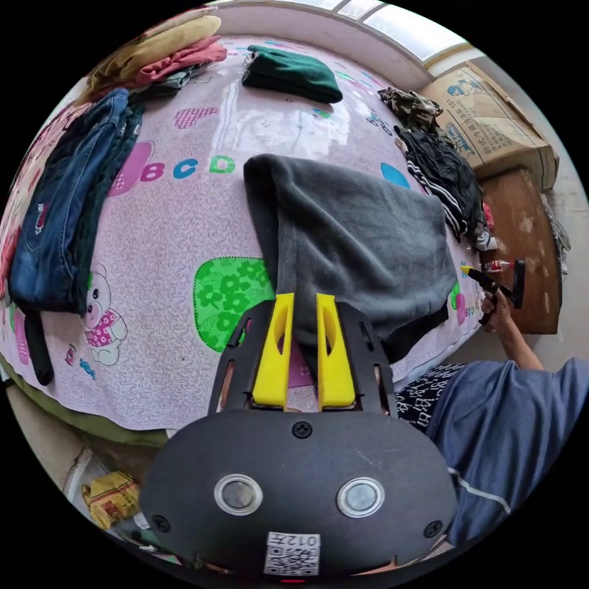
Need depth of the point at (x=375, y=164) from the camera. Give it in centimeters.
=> The point at (x=375, y=164) has a depth from the camera of 34.8 cm.
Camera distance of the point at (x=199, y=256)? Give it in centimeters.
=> The camera sees the point at (x=199, y=256) at a depth of 19.8 cm.
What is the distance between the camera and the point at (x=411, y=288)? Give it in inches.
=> The distance from the camera to the point at (x=411, y=288) is 12.5 in.
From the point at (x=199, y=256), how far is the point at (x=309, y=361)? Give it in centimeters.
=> distance from the point at (x=199, y=256) to the point at (x=309, y=361) is roughly 21.3 cm
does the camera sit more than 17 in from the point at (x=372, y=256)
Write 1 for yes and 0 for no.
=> 0
